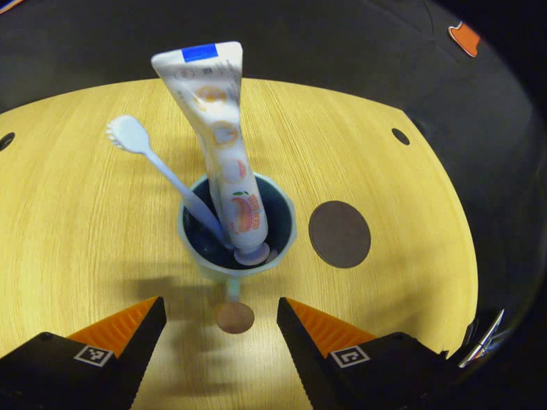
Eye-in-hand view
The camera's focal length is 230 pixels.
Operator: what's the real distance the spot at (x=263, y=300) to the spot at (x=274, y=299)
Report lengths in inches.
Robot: 0.5
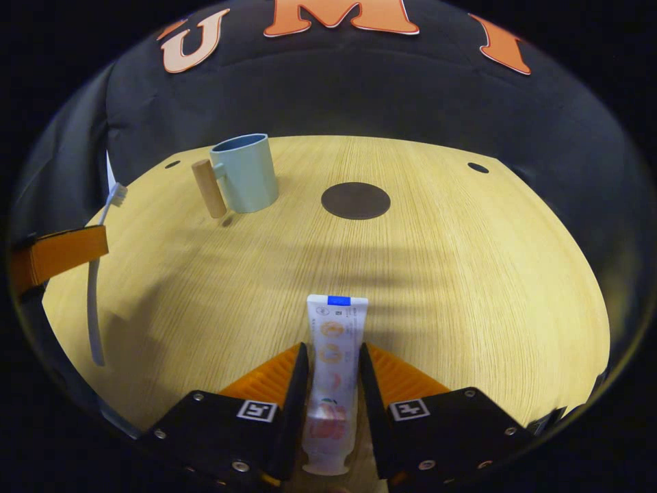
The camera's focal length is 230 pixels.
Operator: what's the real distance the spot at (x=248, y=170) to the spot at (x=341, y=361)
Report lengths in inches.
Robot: 9.1
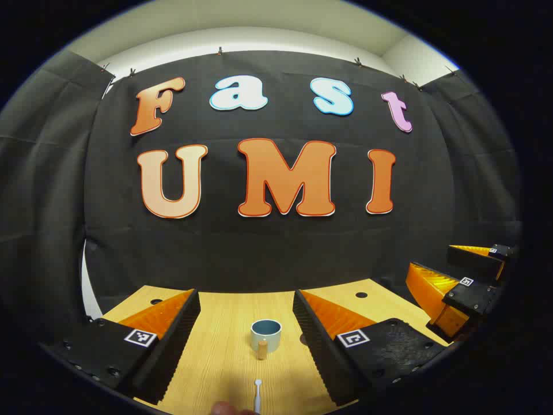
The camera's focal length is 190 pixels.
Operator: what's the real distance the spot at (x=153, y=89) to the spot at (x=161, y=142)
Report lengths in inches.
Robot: 15.5
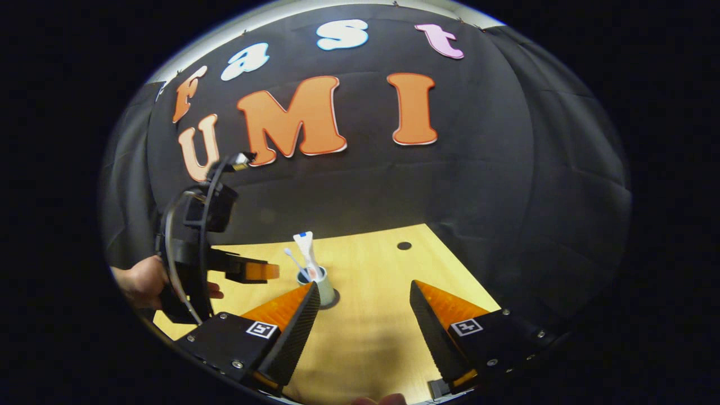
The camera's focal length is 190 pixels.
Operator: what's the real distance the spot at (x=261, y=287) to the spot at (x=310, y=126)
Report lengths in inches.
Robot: 23.4
